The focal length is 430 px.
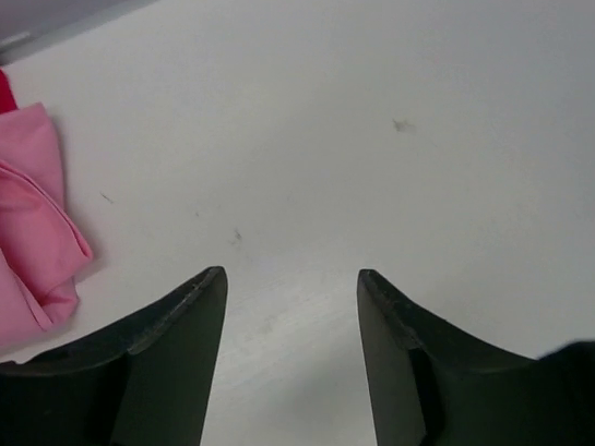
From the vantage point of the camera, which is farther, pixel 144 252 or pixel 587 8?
pixel 587 8

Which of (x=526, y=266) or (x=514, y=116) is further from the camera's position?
(x=514, y=116)

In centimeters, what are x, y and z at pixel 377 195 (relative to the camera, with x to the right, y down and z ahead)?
(7.6, -2.6, 40.4)

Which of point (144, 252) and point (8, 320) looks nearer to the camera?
point (8, 320)

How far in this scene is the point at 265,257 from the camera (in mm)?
391

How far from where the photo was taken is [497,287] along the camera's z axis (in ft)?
1.235

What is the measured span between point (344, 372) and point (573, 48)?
410 millimetres

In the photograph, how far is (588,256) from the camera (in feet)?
1.250

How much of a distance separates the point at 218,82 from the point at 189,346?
38.2 centimetres

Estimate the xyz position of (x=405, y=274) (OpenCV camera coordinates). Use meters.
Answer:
(0.098, 0.046, 0.382)

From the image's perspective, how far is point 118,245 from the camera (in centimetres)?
39.7

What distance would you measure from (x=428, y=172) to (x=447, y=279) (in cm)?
10.4

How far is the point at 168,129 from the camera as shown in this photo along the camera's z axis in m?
0.429

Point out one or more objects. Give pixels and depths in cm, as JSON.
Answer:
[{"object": "pink t-shirt", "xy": [12, 232], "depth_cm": 36.5}]

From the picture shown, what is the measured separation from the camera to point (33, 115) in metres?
0.404

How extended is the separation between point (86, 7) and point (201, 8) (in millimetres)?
125

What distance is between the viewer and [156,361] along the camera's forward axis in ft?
0.279

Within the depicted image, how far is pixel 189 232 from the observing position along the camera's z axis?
39.9cm
